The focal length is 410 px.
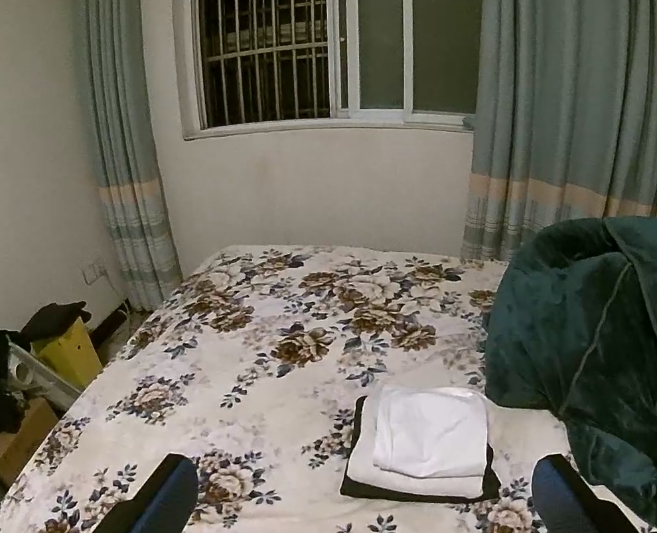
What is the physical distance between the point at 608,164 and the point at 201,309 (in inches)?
64.78

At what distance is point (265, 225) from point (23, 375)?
1329mm

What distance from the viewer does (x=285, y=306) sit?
131.5 cm

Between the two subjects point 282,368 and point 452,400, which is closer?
point 452,400

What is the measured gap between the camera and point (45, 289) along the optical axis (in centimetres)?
170.3

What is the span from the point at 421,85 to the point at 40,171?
6.018 feet

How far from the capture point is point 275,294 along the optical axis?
1.396 meters

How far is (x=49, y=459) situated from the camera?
770 mm

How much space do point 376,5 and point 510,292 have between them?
135.7 centimetres

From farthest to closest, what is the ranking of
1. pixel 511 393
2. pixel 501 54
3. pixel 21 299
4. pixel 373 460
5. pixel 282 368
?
1. pixel 21 299
2. pixel 501 54
3. pixel 282 368
4. pixel 511 393
5. pixel 373 460

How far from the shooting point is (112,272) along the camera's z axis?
2150 mm

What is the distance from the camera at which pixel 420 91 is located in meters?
1.629

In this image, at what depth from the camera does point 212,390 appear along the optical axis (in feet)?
3.218

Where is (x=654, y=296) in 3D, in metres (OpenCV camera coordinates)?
(0.801, 0.036, 0.769)

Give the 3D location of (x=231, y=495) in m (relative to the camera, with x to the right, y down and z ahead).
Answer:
(-0.202, 0.441, 0.691)

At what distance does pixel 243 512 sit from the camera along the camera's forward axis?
2.151ft

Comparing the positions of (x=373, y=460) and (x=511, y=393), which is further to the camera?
(x=511, y=393)

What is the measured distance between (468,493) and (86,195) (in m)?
2.222

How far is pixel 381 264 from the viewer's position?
60.60 inches

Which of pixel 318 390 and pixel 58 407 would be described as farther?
pixel 58 407

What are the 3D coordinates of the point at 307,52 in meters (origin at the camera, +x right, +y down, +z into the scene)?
(-0.120, -1.056, 1.786)

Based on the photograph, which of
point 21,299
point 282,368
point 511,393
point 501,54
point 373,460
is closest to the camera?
point 373,460

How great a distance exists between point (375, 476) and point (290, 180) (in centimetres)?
146.7
